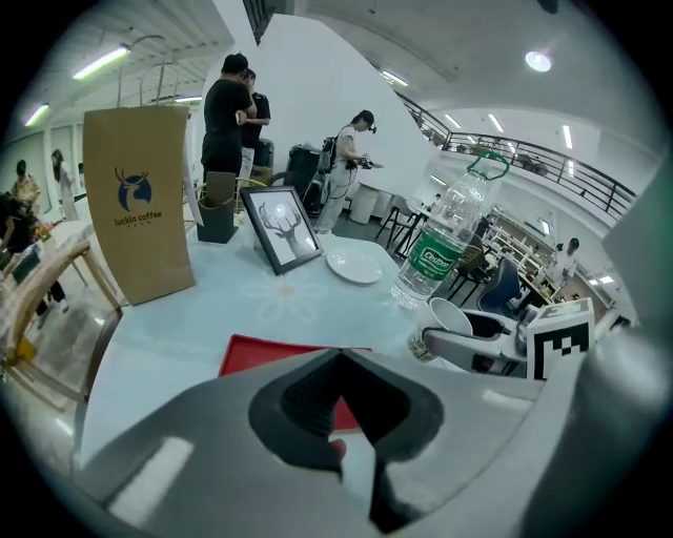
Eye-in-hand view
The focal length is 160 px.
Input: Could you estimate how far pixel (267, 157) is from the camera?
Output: Measured from the camera, pixel (267, 157) is 177.1 centimetres away.
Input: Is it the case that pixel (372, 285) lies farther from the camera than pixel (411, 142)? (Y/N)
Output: N
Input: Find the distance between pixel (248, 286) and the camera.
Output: Along the camera's viewing axis, pixel (248, 286) is 26.8 centimetres out.
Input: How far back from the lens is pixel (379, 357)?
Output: Pixel (379, 357) lies at roughly 9.3 centimetres from the camera.
